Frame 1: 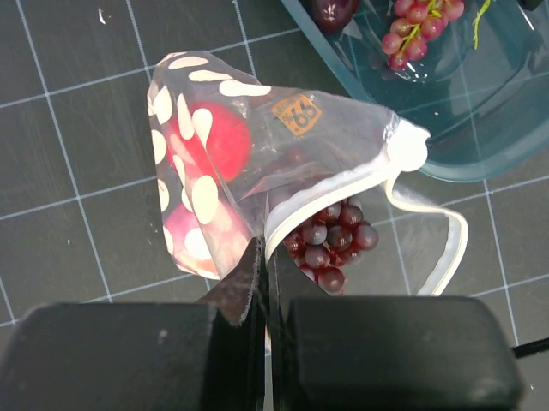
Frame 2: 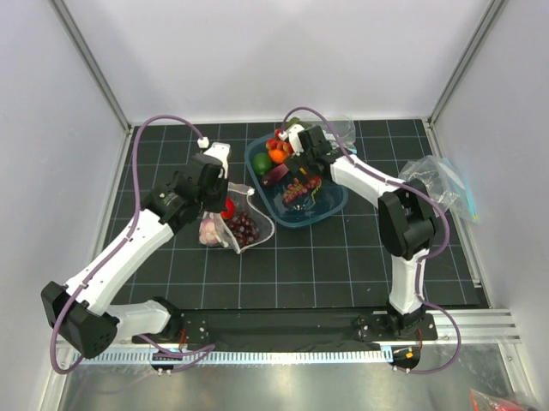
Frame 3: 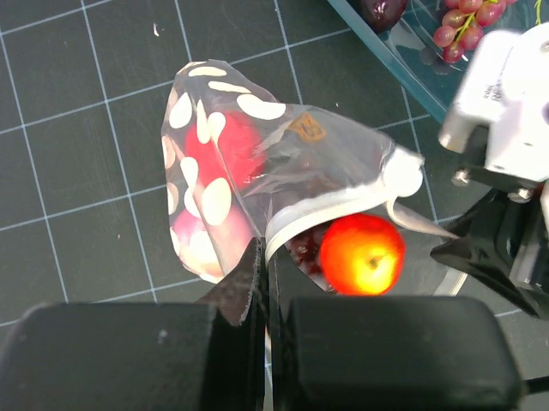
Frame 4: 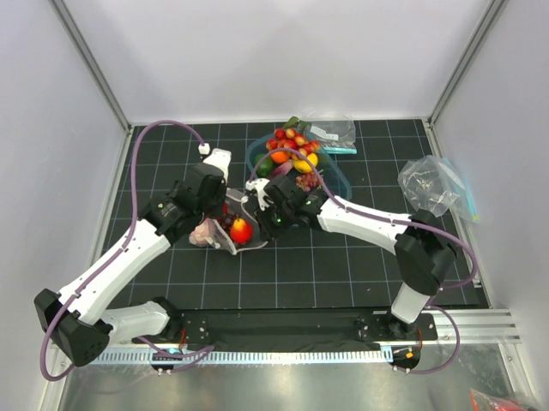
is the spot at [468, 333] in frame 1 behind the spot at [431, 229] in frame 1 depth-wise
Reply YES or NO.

NO.

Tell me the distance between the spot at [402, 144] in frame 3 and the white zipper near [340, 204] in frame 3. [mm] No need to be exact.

About 253 mm.

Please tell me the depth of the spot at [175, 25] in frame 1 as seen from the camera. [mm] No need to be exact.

The depth is 335 mm.

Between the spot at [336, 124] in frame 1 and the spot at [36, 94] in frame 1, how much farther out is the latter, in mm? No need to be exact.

Roughly 179 mm farther from the camera.

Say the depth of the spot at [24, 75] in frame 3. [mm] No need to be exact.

It's 380 mm away.

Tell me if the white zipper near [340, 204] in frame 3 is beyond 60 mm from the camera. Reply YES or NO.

YES.

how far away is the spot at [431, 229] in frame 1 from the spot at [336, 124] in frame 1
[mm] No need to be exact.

Just about 257 mm.

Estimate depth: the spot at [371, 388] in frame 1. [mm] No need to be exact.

I'd estimate 29 mm.

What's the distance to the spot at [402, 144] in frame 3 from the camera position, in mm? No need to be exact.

It's about 345 mm away.

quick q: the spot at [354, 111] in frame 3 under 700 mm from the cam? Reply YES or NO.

YES.

